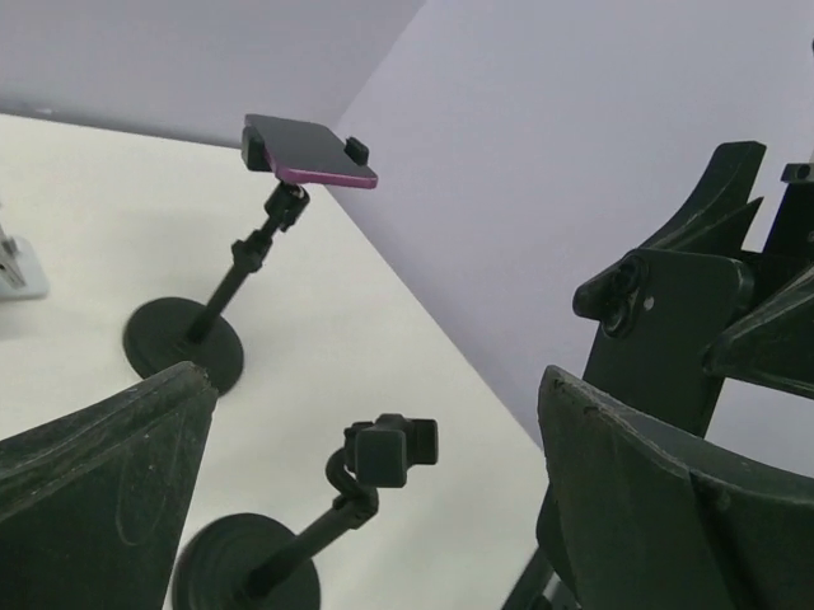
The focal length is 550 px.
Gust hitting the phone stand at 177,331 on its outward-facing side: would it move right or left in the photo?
Right.
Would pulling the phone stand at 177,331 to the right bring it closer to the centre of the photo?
Yes.
